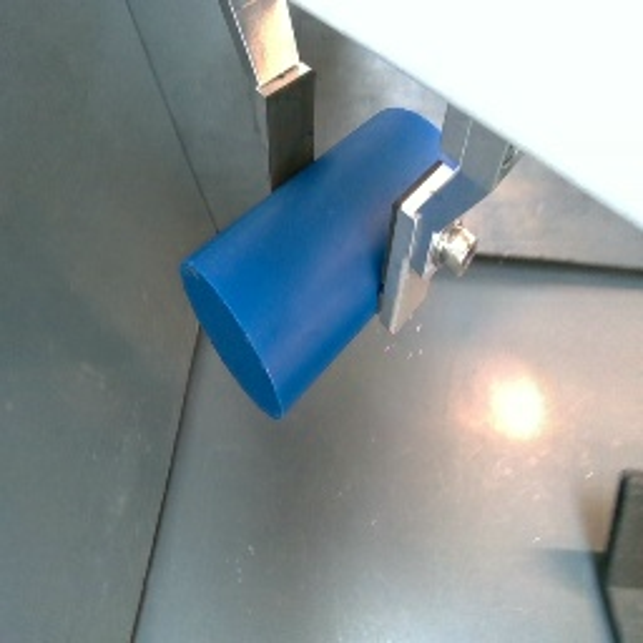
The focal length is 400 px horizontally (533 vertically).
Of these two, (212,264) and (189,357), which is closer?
(212,264)

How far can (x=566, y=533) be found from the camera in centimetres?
19.0

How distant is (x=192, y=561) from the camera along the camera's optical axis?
176 millimetres

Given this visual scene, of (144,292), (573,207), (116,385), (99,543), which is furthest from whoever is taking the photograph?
(573,207)

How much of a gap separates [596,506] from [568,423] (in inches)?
1.35

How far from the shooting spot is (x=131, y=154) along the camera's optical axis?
0.704 feet

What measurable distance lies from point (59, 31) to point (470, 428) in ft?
0.862

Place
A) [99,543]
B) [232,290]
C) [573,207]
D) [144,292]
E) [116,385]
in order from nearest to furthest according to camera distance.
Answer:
[232,290] < [99,543] < [116,385] < [144,292] < [573,207]

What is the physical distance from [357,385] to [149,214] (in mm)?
135

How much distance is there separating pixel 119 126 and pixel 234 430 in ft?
0.455

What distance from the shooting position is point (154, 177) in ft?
0.736

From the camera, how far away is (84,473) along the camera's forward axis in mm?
157

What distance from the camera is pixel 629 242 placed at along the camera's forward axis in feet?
0.845

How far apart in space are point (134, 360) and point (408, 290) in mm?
130

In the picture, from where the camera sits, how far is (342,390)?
0.220 metres

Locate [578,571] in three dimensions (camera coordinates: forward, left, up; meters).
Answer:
(0.182, -0.124, -0.087)

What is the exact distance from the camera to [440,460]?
204 millimetres

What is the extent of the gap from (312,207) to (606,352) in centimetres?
21.0

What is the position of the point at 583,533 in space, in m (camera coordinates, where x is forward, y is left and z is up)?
(0.190, -0.132, -0.077)

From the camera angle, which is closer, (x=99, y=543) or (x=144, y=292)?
(x=99, y=543)

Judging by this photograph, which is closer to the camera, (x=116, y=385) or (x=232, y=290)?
(x=232, y=290)

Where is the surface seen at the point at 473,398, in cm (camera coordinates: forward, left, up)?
(22.1, -9.0, -3.1)

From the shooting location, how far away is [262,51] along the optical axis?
141 mm
